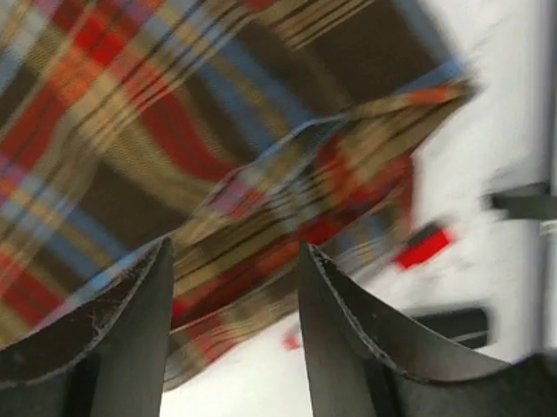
What's the camera depth reading for point column 222, row 388? Tell me briefly. -> Depth: 29.1 cm.
How far from the camera would you say point column 44, row 364 is? Tell me briefly. -> Roughly 7.1 cm from the viewpoint.
Is the distance from the camera to point column 48, row 222 greater than the distance to point column 349, row 253? Return a boolean. -> False
